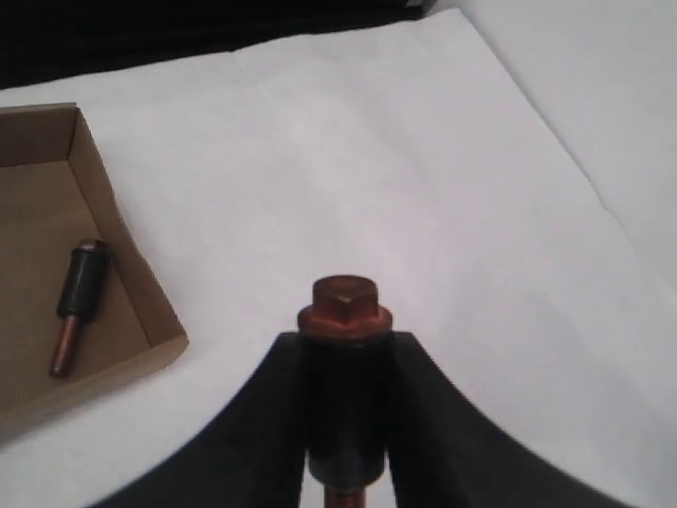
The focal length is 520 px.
<question>Estimate the distance from the camera to the bolt @ (344, 305).</question>
<answer>103 mm</answer>
<question>At what distance from the camera does point (350, 135) appear?</question>
<answer>466 mm</answer>
<question>What's the additional depth of point (549, 103) compared with point (46, 144)?</question>
<answer>322 mm</answer>
<question>I need to know: is point (372, 267) over 300 mm from the camera? Answer yes or no.</question>
<answer>yes</answer>
<question>I'd like the distance from the camera to point (42, 246).</question>
<answer>294 mm</answer>
